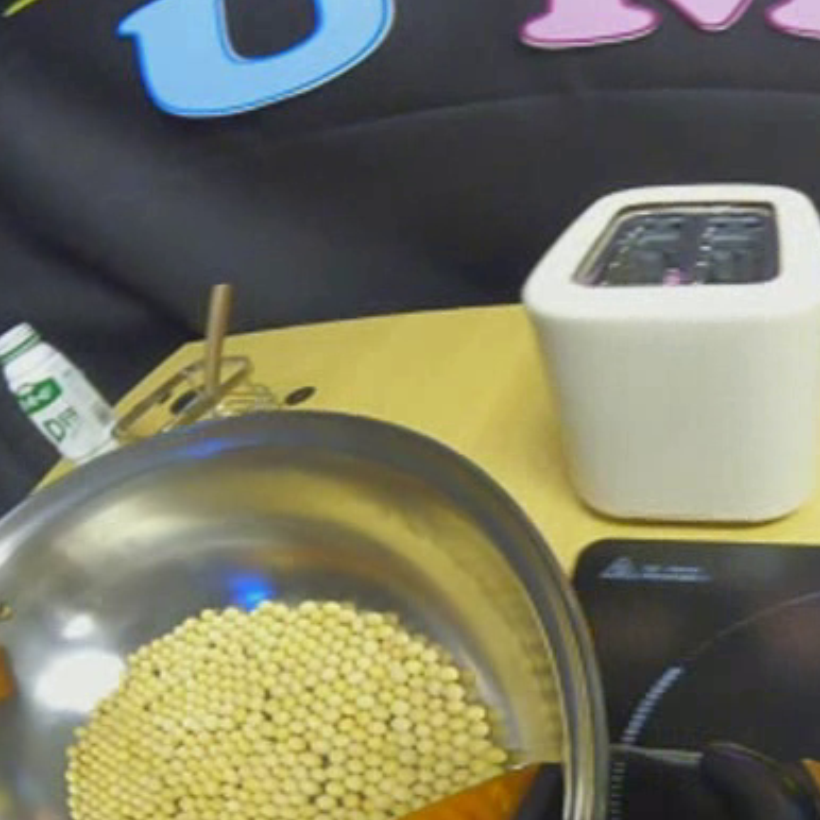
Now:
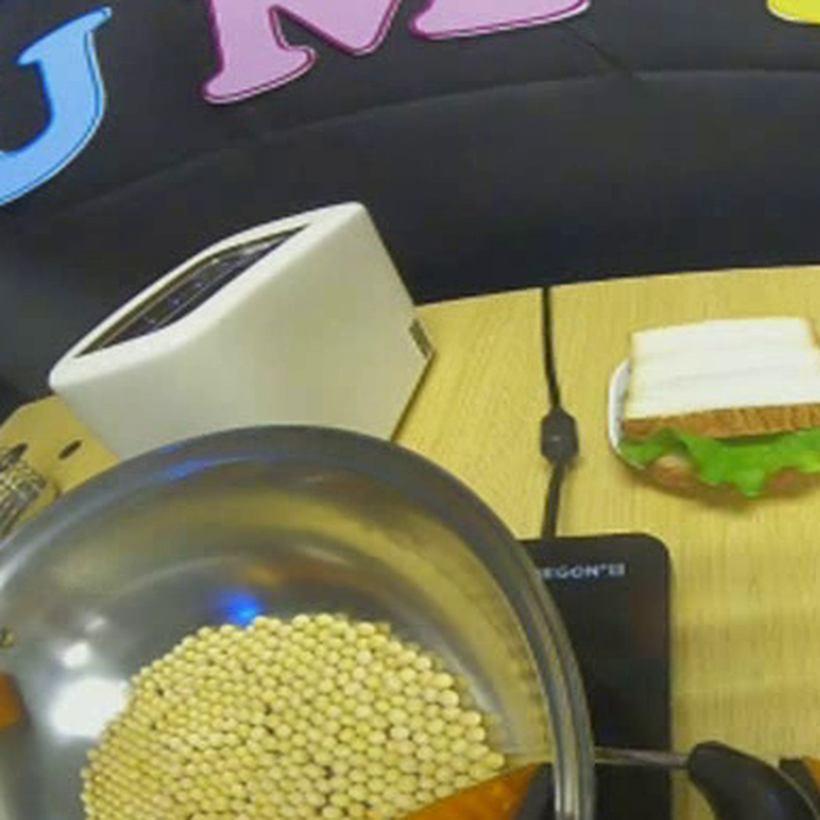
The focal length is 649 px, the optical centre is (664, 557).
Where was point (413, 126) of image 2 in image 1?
[740, 115]
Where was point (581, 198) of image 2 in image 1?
out of view
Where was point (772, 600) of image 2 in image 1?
out of view
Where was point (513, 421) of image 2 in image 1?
out of view
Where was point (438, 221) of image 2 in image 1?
hidden
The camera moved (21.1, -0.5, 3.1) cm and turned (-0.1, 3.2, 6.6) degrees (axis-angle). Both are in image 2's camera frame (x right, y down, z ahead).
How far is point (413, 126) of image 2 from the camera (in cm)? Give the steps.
In image 1: (740, 115)
Lens distortion: too large to triangulate
Depth by eye: about 40.1 cm
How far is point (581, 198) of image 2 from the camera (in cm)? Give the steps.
In image 1: out of view, so can't triangulate
Depth by eye: about 49.6 cm
